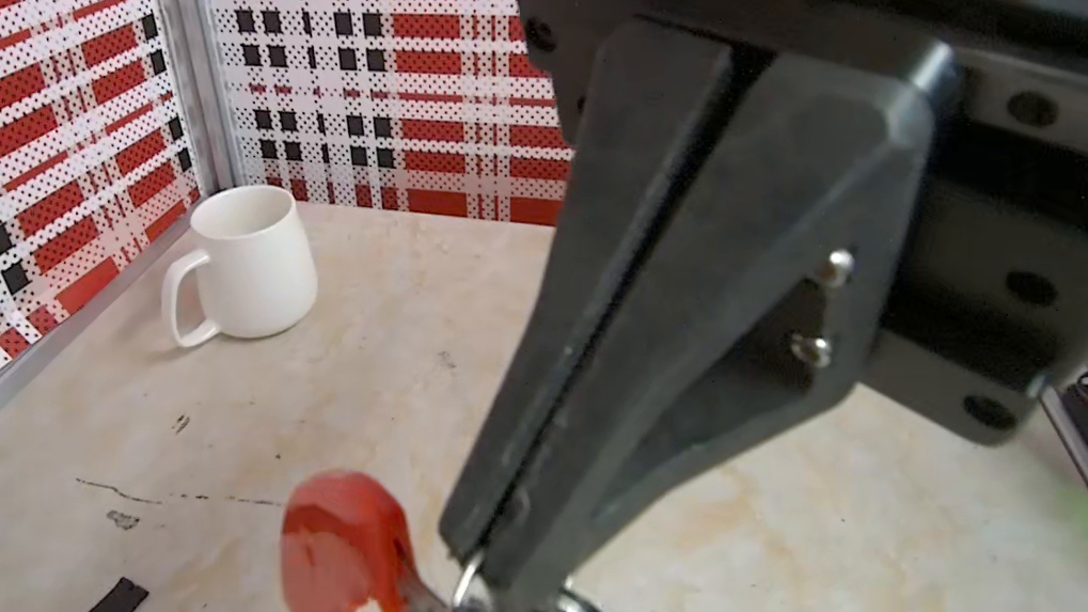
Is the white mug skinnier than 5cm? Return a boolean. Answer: False
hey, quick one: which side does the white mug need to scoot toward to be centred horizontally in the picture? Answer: Right
